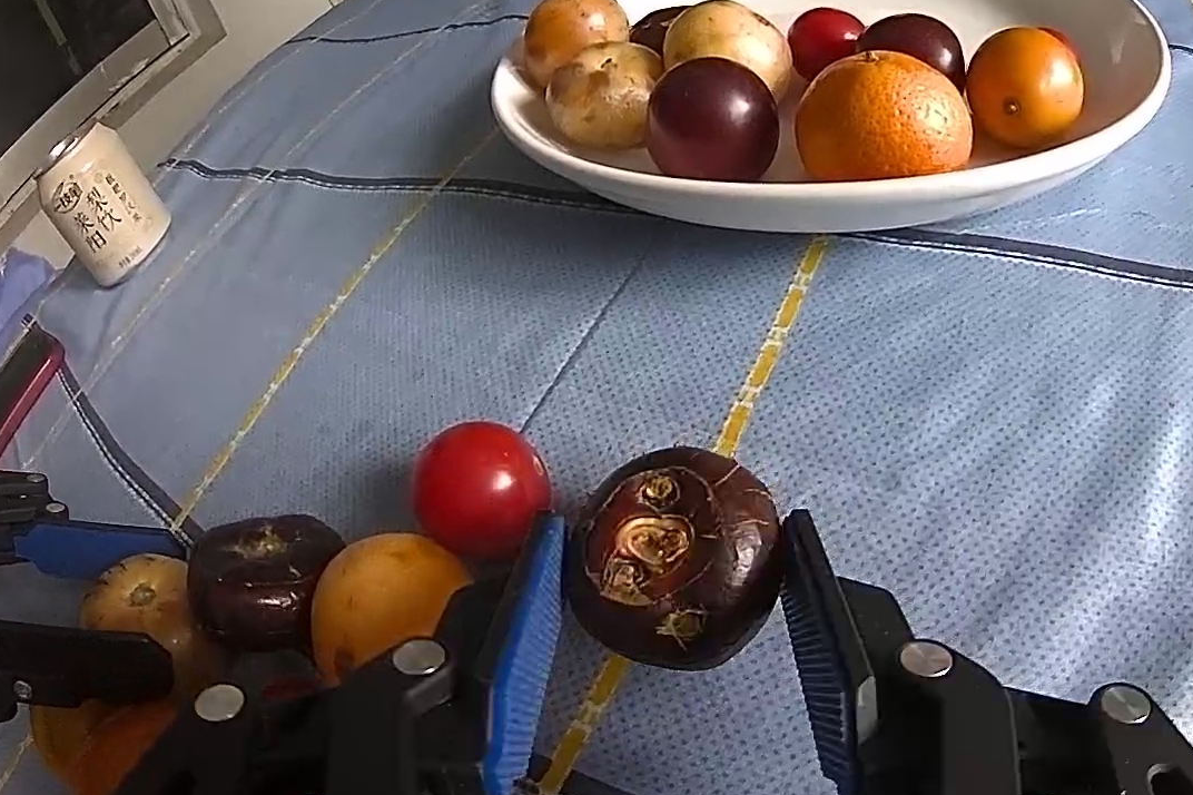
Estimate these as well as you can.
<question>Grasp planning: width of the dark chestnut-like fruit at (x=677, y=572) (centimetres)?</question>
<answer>3.6</answer>
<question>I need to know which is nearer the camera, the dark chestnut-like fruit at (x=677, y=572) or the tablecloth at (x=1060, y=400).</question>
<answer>dark chestnut-like fruit</answer>
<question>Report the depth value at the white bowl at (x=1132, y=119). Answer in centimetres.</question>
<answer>14.9</answer>
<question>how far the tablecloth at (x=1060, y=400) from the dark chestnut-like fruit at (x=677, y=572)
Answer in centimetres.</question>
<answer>10.2</answer>
